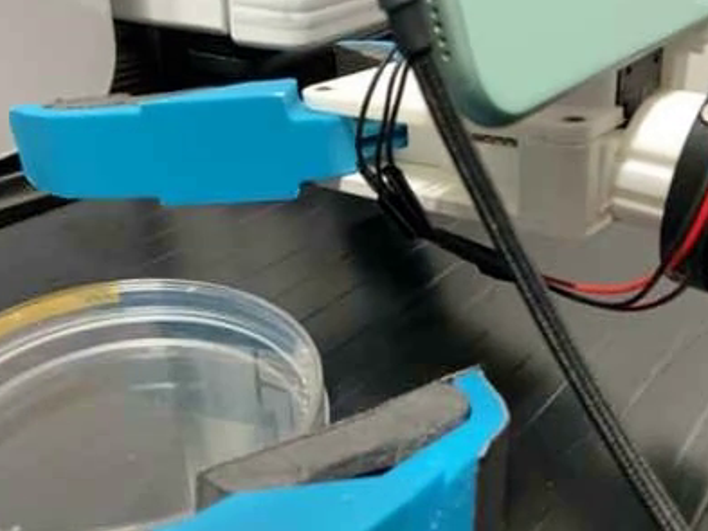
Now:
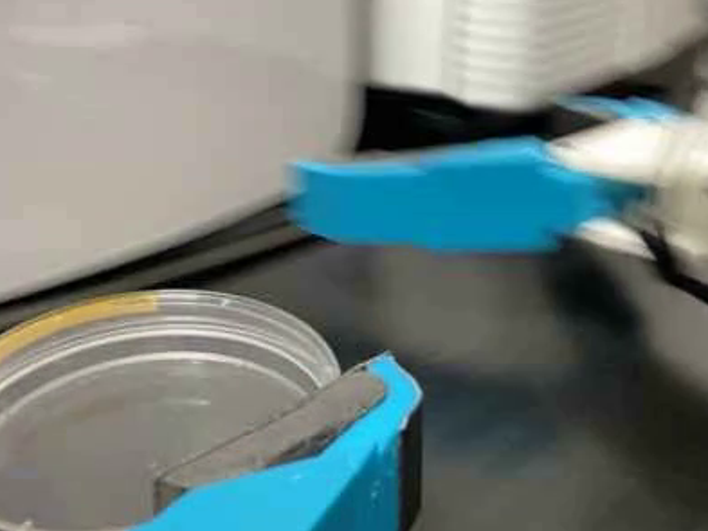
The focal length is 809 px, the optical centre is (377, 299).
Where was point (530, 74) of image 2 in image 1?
[307, 13]
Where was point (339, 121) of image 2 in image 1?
[99, 62]
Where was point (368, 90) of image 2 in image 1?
[135, 28]
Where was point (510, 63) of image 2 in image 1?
[284, 0]
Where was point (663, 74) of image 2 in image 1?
hidden
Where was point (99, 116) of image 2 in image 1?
out of view
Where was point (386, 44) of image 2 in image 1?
out of view
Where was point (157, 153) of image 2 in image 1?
out of view
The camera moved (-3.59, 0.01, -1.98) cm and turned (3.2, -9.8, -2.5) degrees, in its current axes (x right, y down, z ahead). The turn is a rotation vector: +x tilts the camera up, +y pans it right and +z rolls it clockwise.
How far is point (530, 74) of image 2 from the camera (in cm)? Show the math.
Match in image 1: (307, 13)
Lens distortion: small
With the camera's turn undone = (307, 13) rotated by (-3.2, 9.8, 2.5) degrees = (457, 63)
Shift in x = 457 - 530 = -73 px
Pixels from centre = 457 - 377 = 80 px
Depth = (focal length * move right - pixels from centre * move ahead) / shift = (809 * (-3.59) - 80 * (-1.98)) / (-73) = (-2904.31 - (-158.4)) / (-73) = -2745.91 / (-73) = 37.6 cm
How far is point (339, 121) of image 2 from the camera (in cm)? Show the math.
Match in image 1: (99, 62)
Lens distortion: small
With the camera's turn undone = (99, 62) rotated by (-3.2, 9.8, 2.5) degrees = (258, 111)
Shift in x = 258 - 339 = -81 px
Pixels from centre = 258 - 377 = -119 px
Depth = (focal length * move right - pixels from centre * move ahead) / shift = (809 * (-3.59) - (-119) * (-1.98)) / (-81) = (-2904.31 - 235.62) / (-81) = -3139.93 / (-81) = 38.8 cm
